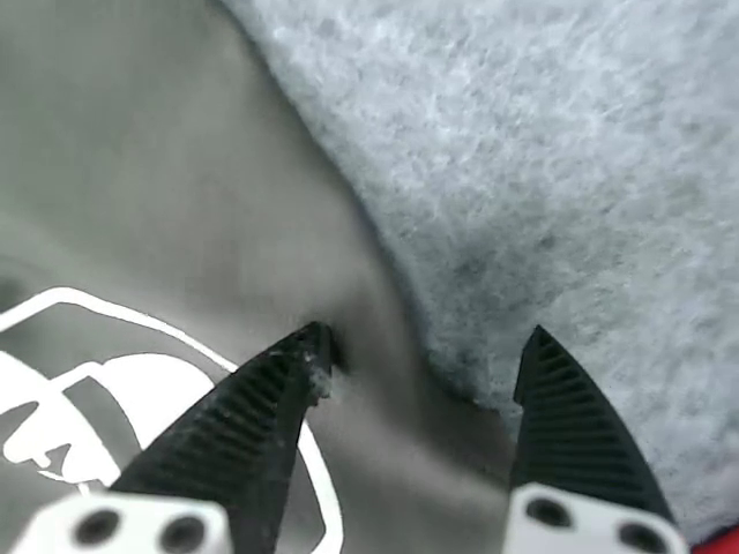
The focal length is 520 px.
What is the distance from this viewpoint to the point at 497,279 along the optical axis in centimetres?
11.9

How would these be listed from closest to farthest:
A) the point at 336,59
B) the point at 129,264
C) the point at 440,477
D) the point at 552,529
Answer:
the point at 552,529
the point at 336,59
the point at 129,264
the point at 440,477

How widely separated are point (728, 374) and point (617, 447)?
0.063 metres

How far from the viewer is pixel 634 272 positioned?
0.115 metres

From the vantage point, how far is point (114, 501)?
0.076 metres

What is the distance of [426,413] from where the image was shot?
134 millimetres

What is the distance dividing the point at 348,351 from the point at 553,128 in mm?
66

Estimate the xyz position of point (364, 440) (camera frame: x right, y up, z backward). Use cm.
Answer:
(0.0, -4.5, -13.8)

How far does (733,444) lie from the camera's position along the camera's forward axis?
0.144m

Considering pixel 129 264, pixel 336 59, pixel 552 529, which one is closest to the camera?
pixel 552 529

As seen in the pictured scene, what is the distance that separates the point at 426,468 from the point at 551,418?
2.14 inches

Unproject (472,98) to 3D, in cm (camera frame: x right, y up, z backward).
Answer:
(2.0, 3.2, -9.6)

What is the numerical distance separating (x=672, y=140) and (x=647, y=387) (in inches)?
2.60

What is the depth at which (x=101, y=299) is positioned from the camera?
4.86 inches

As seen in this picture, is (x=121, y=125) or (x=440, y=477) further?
(x=440, y=477)

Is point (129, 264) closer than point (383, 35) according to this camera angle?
No

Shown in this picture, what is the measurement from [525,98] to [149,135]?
0.233 feet

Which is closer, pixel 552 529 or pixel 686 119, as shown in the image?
pixel 552 529

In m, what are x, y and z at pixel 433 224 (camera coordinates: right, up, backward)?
(0.015, 0.010, -0.112)

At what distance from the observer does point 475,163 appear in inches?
4.07

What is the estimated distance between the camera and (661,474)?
0.153m

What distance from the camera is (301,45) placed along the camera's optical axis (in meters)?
0.093

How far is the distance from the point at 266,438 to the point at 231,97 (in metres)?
0.062
